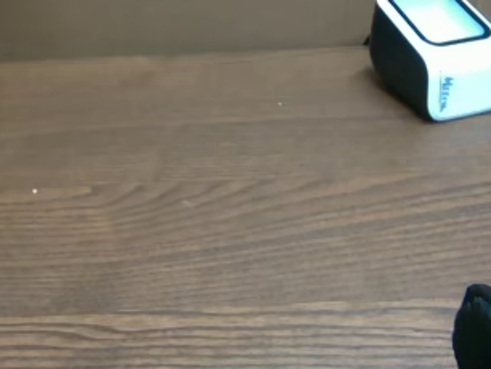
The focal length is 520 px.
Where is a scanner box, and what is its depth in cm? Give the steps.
Pixel: (442, 50)
Edge pixels: (395, 96), (477, 10)
Apparent span = sqrt((477 - 395)^2 + (96 - 10)^2) = 119 px
Physical span: about 10.7 cm
Depth = focal length * physical span / apparent span = 520 * 10.7 / 119 = 46.8 cm
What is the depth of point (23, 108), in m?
0.524
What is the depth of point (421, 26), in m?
0.464
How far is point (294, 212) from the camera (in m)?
0.370
